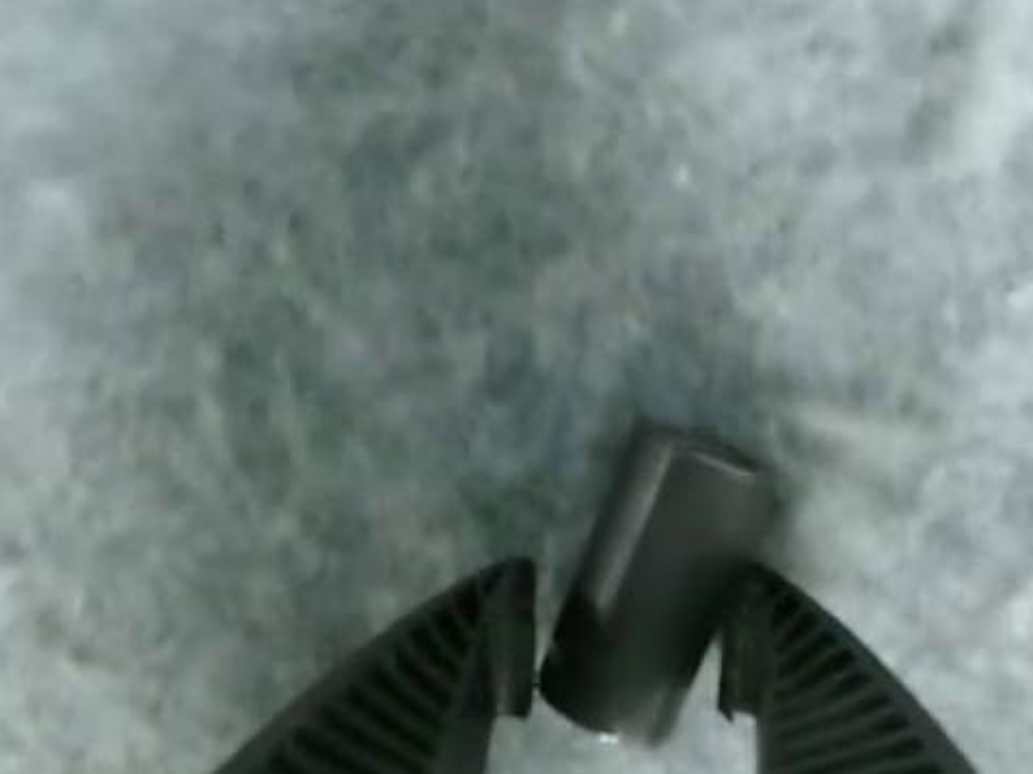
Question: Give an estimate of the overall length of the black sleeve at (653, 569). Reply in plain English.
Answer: Judging from the image, the black sleeve at (653, 569) is about 36 millimetres long.

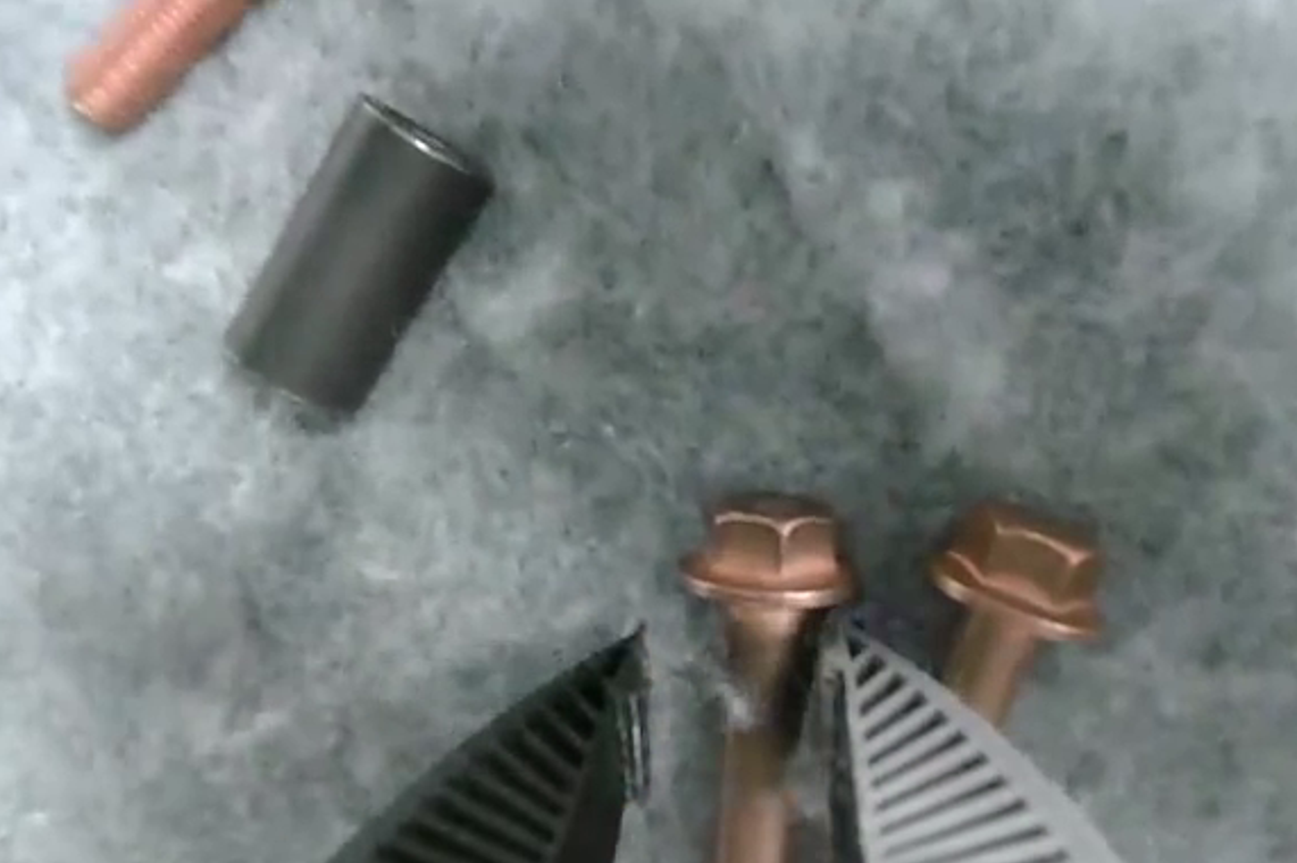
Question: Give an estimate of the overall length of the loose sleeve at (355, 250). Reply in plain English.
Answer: Judging from the image, the loose sleeve at (355, 250) is about 34 millimetres long.

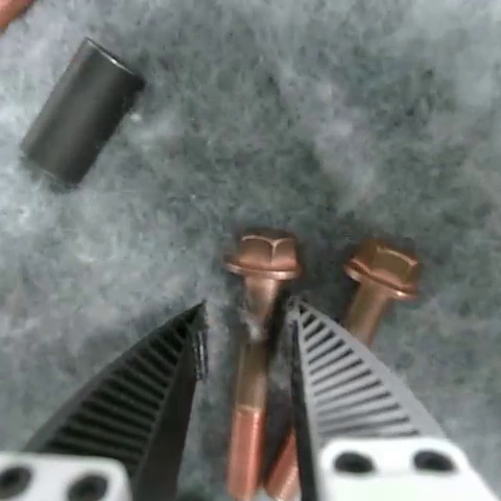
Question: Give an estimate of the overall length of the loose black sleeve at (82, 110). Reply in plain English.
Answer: Judging from the image, the loose black sleeve at (82, 110) is about 34 millimetres long.

